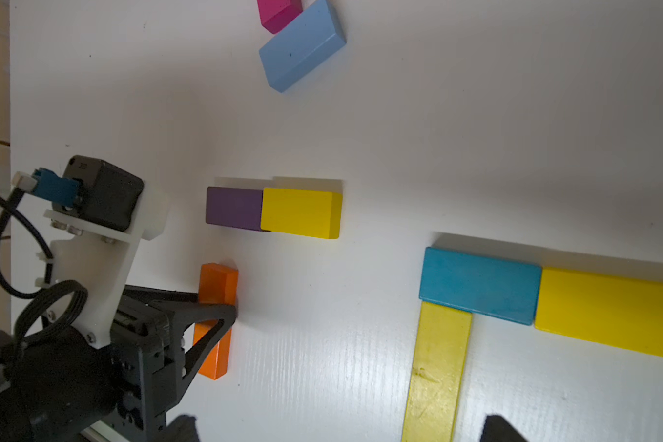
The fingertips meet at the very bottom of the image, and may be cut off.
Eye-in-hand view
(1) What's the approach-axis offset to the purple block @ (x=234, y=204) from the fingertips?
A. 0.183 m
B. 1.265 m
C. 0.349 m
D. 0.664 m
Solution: A
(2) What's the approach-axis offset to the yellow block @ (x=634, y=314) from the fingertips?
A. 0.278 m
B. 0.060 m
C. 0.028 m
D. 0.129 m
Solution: B
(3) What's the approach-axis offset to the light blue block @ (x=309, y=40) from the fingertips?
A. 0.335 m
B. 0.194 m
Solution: B
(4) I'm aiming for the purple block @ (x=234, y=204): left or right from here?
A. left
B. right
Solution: A
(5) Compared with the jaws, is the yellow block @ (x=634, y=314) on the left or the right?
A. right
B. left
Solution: A
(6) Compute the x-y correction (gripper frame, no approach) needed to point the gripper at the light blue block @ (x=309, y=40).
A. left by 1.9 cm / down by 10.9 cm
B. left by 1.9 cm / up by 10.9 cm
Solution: B
